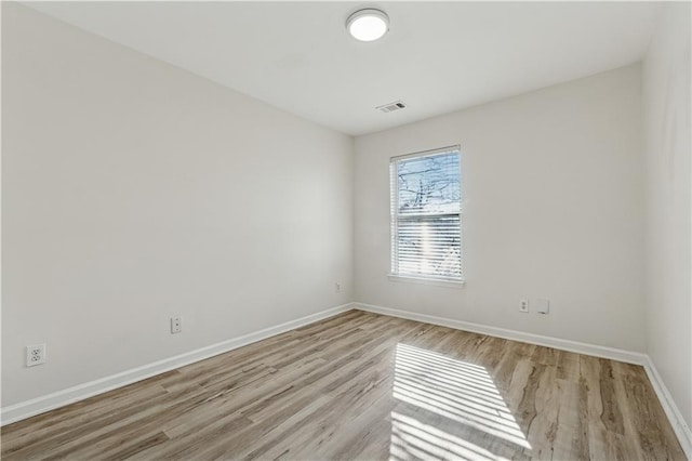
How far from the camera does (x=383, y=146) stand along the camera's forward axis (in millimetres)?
4246

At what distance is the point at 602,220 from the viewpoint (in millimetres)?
2725

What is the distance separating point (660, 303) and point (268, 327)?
3253 mm

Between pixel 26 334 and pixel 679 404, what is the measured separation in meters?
3.80

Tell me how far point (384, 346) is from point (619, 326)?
201 cm

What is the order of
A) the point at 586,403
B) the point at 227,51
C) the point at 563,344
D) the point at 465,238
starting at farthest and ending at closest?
1. the point at 465,238
2. the point at 563,344
3. the point at 227,51
4. the point at 586,403

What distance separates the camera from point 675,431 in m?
1.69

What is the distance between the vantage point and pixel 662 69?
2.03 meters

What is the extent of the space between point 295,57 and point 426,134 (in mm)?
1939

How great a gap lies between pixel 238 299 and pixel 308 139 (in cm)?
206

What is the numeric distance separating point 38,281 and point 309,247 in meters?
2.41

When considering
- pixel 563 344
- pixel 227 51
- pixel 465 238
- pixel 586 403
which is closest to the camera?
pixel 586 403

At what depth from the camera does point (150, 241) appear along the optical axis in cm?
244

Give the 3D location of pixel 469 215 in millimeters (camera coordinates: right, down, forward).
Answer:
(1384, -163, 3488)

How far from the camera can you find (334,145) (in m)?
4.24

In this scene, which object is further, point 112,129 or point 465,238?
point 465,238

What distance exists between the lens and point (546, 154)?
3.00 meters

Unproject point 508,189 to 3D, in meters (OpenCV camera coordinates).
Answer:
(1.68, -0.42, 3.23)

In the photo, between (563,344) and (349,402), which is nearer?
(349,402)

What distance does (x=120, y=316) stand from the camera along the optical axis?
7.47ft

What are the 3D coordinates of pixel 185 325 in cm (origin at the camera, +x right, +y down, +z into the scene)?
(-136, 80, 265)

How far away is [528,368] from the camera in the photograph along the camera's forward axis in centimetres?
250
